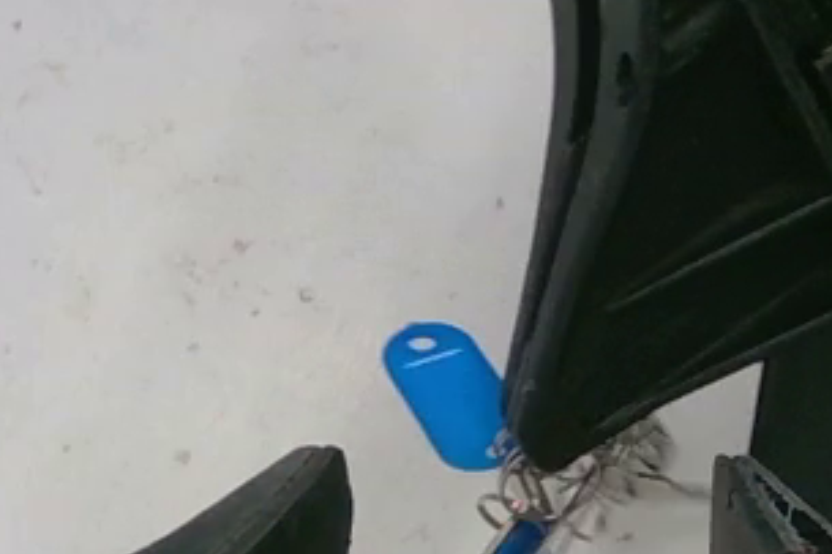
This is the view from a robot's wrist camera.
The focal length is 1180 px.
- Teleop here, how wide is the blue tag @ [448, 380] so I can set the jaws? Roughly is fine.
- Somewhere near 0.02 m.
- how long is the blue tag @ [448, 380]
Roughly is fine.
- I make the blue tag @ [448, 380] about 0.04 m.
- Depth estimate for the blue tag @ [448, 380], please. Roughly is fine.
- It's about 0.25 m away.
